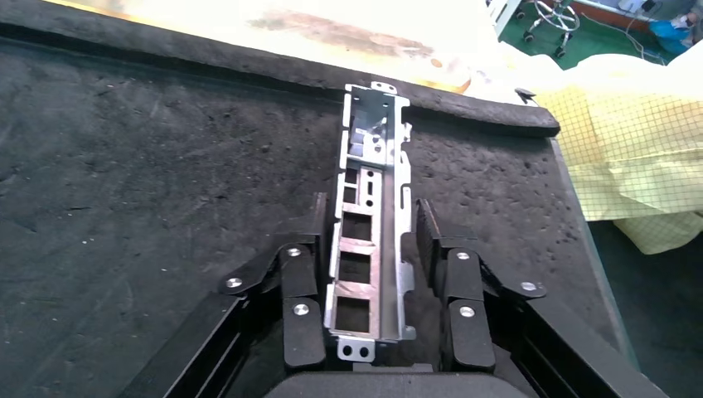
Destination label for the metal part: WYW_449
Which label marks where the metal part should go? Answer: The metal part should go to the place labelled WYW_449.
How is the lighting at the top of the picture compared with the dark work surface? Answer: The top of the picture is very bright and washed out, while the dark surface is exposed well enough to see its texture.
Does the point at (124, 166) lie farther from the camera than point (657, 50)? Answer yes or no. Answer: no
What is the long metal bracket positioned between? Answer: The two black gripper fingers
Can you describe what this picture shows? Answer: A black two-fingered gripper is positioned around a long silver metal bracket with rectangular cutouts on a worn, dark work surface.
